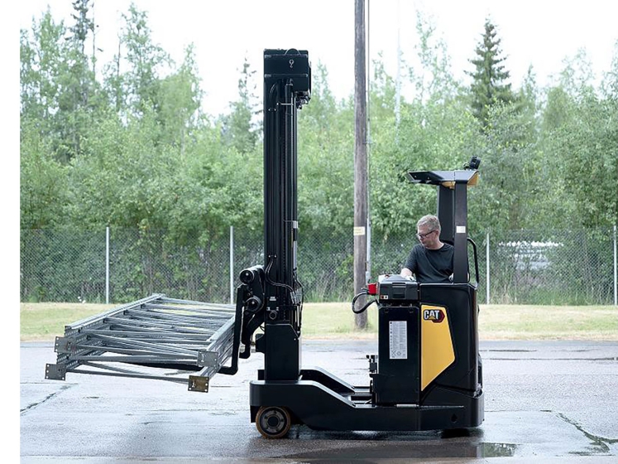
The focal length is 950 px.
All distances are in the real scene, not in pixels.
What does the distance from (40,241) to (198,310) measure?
13.7 m

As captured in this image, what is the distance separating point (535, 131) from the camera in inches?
1158

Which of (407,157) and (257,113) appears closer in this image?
(407,157)

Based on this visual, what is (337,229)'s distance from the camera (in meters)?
22.9

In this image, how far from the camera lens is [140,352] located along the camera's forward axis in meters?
7.88

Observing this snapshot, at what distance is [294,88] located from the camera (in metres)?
8.49

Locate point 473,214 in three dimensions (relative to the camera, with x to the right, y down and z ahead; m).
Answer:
(4.13, -0.45, 23.66)

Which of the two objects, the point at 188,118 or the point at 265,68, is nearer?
the point at 265,68

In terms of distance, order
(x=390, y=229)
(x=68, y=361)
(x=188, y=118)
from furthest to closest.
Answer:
(x=188, y=118)
(x=390, y=229)
(x=68, y=361)

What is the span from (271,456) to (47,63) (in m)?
26.1

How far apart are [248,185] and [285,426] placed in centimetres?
1616

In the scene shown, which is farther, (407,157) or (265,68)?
(407,157)

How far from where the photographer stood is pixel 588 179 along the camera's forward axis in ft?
80.5

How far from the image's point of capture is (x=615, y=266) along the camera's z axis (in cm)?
2188

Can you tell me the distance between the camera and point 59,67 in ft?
102

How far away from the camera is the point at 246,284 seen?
8.37 meters

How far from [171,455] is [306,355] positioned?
7.44m

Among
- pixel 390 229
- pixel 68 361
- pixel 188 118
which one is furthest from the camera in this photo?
pixel 188 118

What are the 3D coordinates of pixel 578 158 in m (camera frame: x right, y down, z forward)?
(7.06, -1.92, 24.67)

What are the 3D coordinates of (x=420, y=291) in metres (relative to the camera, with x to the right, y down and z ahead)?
(0.96, 0.51, 8.13)

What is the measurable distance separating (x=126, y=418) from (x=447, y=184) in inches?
156

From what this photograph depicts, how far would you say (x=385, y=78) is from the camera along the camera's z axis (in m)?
35.2

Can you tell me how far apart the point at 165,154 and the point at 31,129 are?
225 inches
